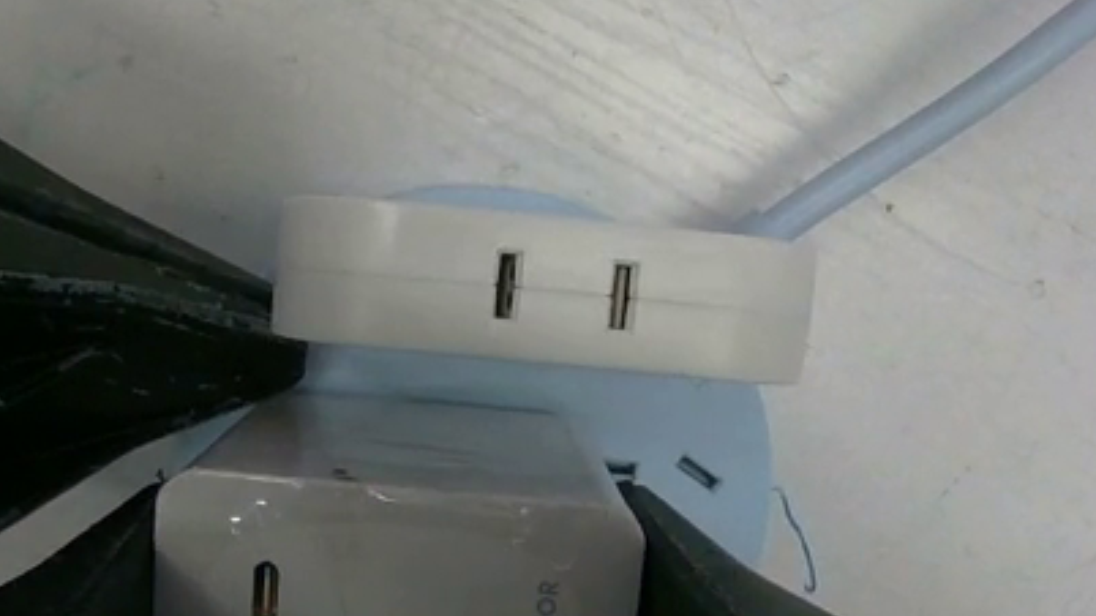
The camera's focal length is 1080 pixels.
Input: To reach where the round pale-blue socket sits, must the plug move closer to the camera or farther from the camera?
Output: farther
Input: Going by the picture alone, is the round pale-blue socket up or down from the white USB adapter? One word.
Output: down
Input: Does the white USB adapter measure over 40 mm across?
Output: no
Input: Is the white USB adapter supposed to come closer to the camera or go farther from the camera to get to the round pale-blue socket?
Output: farther
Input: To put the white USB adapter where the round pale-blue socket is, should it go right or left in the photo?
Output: right
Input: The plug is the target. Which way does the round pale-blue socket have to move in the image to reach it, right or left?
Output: left
